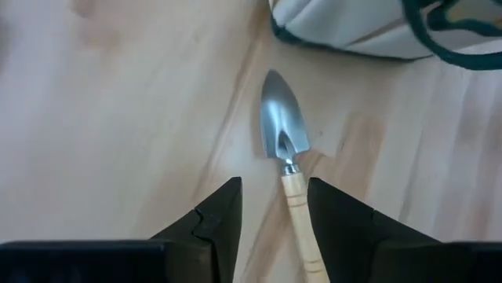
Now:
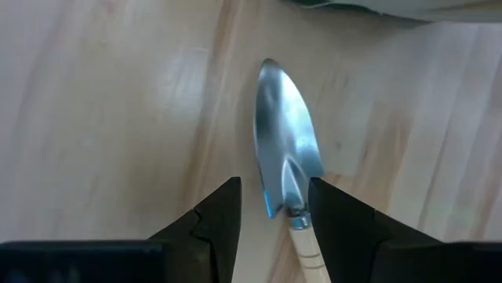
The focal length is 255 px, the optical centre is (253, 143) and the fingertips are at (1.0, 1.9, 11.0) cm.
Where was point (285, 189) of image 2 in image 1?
[279, 148]
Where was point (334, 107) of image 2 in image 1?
[319, 109]
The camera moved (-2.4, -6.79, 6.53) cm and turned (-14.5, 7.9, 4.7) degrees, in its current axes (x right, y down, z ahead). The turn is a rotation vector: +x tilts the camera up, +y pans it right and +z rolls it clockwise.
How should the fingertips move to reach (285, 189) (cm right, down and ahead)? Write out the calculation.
Match in image 1: (279, 148)
Lens distortion: small
With the camera's turn undone = (279, 148) rotated by (14.5, -7.9, -4.7) degrees = (241, 82)
Shift in y = 82 - 189 = -107 px
Pixels from centre = 82 - 143 = -61 px
Depth = (focal length * move down - pixels from centre * move ahead) / shift = (255 * (-6.79) - (-61) * 6.53) / (-107) = (-1731.45 - (-398.33)) / (-107) = -1333.12 / (-107) = 12.5 cm
Right of the camera = (x - centre x) * depth / focal length = (285 - 253) * 12.5 / 255 = 1.6 cm
Down from the camera = (y - centre y) * depth / focal length = (189 - 143) * 12.5 / 255 = 2.3 cm
Offset = (right, down, depth) - fingertips = (1.6, 2.3, 12.5) - (1.0, 1.9, 11.0) = (0.6, 0.4, 1.5) cm
Between the fingers? maybe
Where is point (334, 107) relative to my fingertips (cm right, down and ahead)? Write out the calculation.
Match in image 1: (319, 109)
Lens distortion: small
With the camera's turn undone = (319, 109) rotated by (14.5, -7.9, -4.7) degrees = (280, 37)
Shift in y = 37 - 107 = -70 px
Pixels from centre = 37 - 143 = -106 px
Depth = (focal length * move down - pixels from centre * move ahead) / shift = (255 * (-6.79) - (-106) * 6.53) / (-70) = (-1731.45 - (-692.18)) / (-70) = -1039.27 / (-70) = 14.8 cm
Right of the camera = (x - centre x) * depth / focal length = (334 - 253) * 14.8 / 255 = 4.7 cm
Down from the camera = (y - centre y) * depth / focal length = (107 - 143) * 14.8 / 255 = -2.1 cm
Offset = (right, down, depth) - fingertips = (4.7, -2.1, 14.8) - (1.0, 1.9, 11.0) = (3.7, -4.0, 3.8) cm
Between the fingers? no
